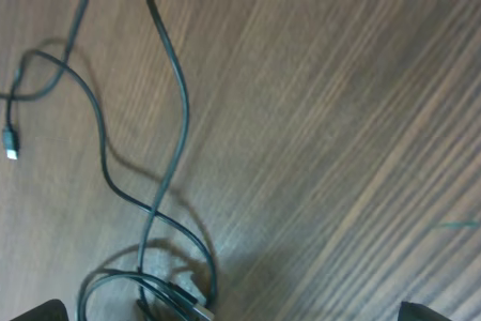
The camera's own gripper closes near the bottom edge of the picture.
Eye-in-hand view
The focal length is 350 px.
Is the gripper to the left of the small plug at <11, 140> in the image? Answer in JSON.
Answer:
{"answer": false}
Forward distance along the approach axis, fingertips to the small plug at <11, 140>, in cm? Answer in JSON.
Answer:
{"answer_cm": 19.4}
